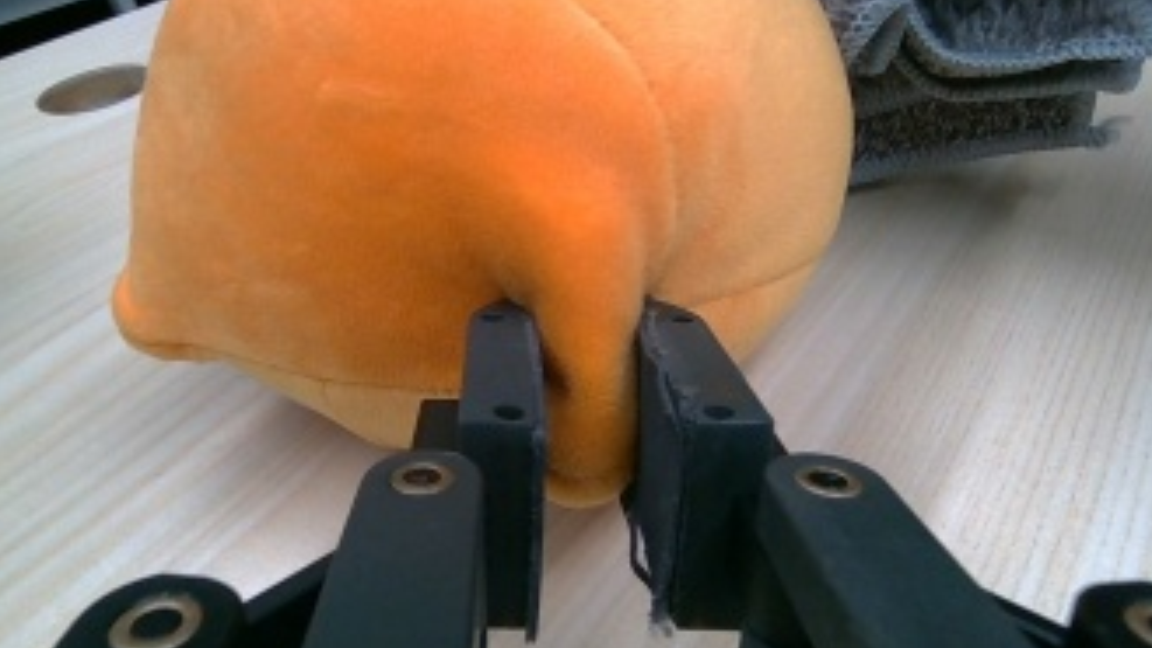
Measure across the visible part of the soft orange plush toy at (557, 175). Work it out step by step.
Physical span ≈ 10.2 cm
Endpoints: (160, 40), (813, 262)
Apparent span = √((813 - 160)² + (262 - 40)²) = 690 px
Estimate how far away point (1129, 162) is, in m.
0.224
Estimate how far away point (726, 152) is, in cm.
11.2
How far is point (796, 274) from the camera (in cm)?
12.7
